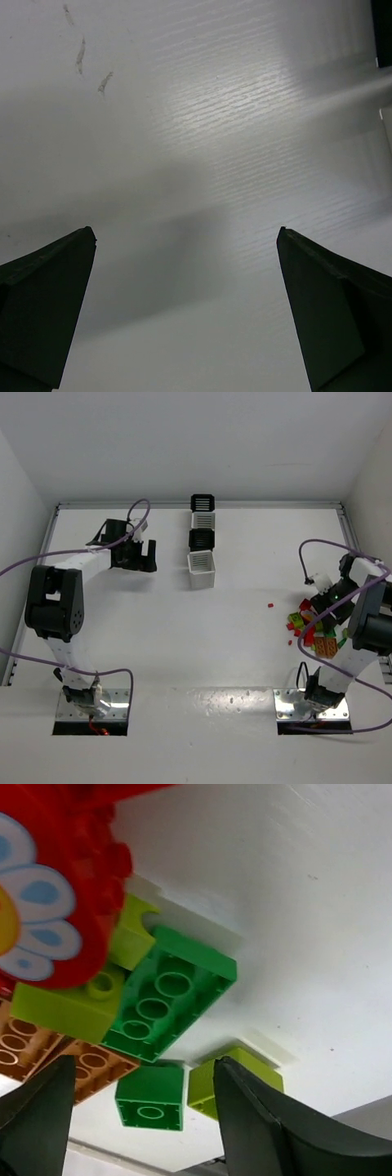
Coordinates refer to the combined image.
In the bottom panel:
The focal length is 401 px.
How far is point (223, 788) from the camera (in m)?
0.098
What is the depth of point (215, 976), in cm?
13.6
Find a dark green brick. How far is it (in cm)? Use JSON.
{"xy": [175, 993], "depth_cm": 14.1}
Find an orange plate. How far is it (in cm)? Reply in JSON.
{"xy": [22, 1051], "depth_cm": 19.2}
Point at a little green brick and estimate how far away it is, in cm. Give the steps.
Pixel: (150, 1098)
Opposite edges: (116, 1093), (183, 1096)
Apparent size = √((183 - 116)² + (1096 - 1093)²) = 67 px
Real size ≈ 3.1 cm
Depth = focal length · real size / apparent size = 401 · 3.1 / 67 = 18.6 cm
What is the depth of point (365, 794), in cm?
9.5
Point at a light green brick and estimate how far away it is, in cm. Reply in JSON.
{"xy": [71, 1009], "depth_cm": 12.4}
